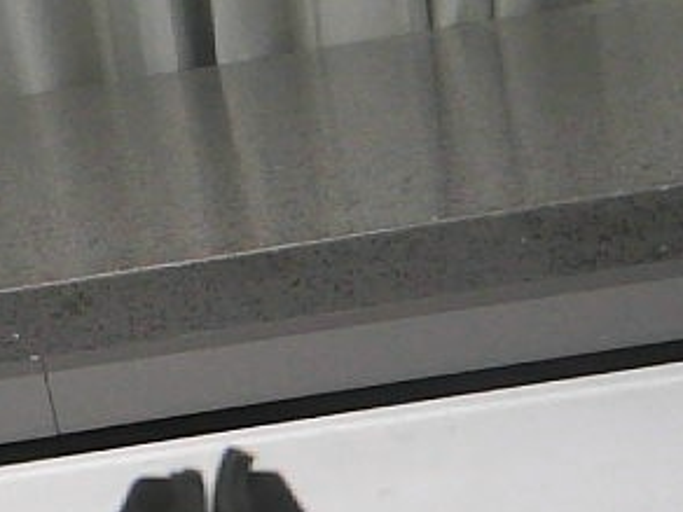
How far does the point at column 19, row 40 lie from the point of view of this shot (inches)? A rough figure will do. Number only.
44
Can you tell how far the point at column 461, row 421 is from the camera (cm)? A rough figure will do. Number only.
57
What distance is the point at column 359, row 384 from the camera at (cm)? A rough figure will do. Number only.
60
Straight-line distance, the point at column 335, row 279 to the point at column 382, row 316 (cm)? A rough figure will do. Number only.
4
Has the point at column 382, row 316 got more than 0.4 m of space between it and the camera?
Yes
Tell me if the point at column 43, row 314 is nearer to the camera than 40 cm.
No
